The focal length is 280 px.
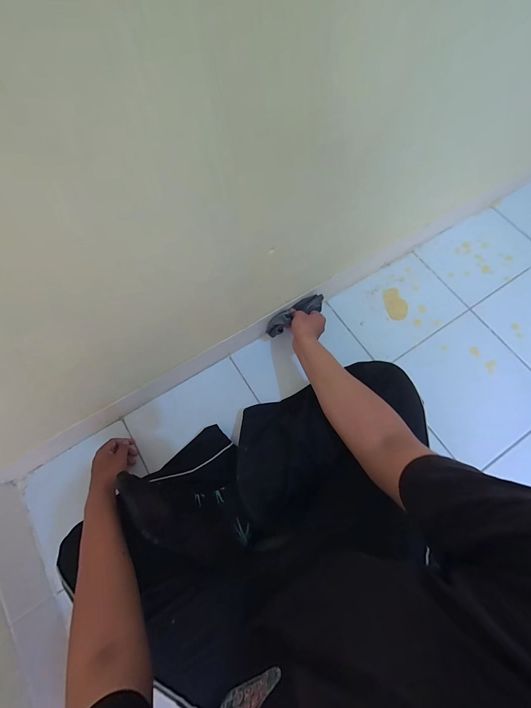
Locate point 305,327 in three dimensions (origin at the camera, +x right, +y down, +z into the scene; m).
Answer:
(0.082, -0.054, 0.584)

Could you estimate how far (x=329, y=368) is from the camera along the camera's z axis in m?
0.522

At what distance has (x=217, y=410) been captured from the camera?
2.267 ft

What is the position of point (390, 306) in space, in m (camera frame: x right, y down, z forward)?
(0.331, -0.126, 0.745)

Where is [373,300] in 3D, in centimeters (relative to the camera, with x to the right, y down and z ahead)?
(29.0, -14.2, 75.3)

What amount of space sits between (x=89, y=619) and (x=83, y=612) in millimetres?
13

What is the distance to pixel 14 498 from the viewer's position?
617 mm

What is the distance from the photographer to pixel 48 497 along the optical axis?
0.635 m

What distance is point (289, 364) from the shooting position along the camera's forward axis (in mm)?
702

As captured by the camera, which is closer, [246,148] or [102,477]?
[102,477]

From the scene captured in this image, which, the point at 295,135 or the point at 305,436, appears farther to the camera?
the point at 295,135

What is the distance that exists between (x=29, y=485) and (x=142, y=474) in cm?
25.5

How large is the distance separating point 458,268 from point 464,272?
21 mm

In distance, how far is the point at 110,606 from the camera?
15.04 inches

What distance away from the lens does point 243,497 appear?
20.19 inches

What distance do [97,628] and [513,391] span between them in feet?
2.956

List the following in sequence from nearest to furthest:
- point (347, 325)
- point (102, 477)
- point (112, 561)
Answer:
point (112, 561) < point (102, 477) < point (347, 325)

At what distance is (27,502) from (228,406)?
49.1 centimetres

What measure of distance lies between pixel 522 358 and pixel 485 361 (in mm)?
93

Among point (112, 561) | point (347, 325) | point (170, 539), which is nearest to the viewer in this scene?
point (112, 561)

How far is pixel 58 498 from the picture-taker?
63.8cm

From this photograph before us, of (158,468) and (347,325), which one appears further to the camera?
(347,325)

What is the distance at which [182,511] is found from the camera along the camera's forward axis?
1.615 feet
